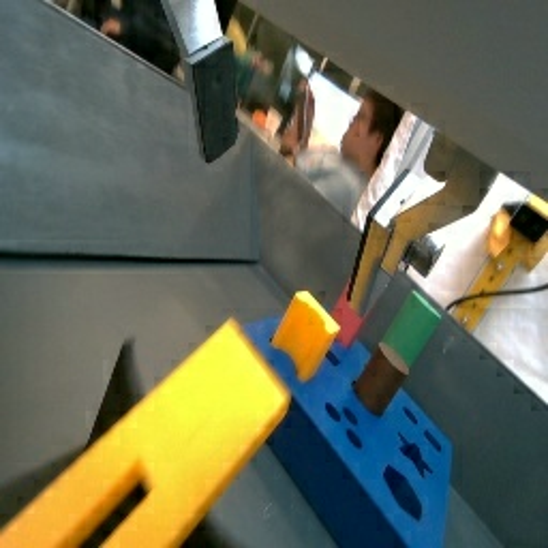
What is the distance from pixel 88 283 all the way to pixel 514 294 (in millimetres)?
580

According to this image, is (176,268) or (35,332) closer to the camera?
(35,332)

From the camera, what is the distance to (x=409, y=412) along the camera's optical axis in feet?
1.451

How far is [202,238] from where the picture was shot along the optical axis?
515 mm

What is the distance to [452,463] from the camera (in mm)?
481

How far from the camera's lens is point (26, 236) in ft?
1.007

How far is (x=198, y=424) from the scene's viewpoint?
0.567 ft

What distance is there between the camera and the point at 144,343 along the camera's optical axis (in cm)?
32.5

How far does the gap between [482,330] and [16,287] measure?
2.083 ft

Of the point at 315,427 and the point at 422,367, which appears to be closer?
the point at 315,427

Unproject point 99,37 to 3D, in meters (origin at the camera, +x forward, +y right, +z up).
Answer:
(0.403, -0.205, 0.216)

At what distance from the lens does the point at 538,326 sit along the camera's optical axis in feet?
1.732

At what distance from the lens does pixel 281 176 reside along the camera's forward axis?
2.116 ft

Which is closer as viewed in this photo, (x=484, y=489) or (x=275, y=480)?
(x=275, y=480)

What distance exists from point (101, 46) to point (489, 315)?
642mm

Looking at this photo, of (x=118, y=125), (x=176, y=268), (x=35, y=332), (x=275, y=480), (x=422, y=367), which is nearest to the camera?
(x=35, y=332)

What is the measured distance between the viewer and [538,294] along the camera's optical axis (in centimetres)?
52.4

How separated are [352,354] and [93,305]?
0.324 m

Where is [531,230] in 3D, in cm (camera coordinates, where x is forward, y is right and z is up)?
(48.8, 39.0, 4.9)

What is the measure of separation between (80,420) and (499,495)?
52.5cm

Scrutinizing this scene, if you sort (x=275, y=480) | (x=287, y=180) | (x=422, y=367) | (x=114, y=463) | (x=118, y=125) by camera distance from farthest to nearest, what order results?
(x=287, y=180)
(x=422, y=367)
(x=118, y=125)
(x=275, y=480)
(x=114, y=463)

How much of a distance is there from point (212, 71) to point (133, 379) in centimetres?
13.8

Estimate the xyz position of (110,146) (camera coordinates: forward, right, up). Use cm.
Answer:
(39.5, -18.7, 11.4)
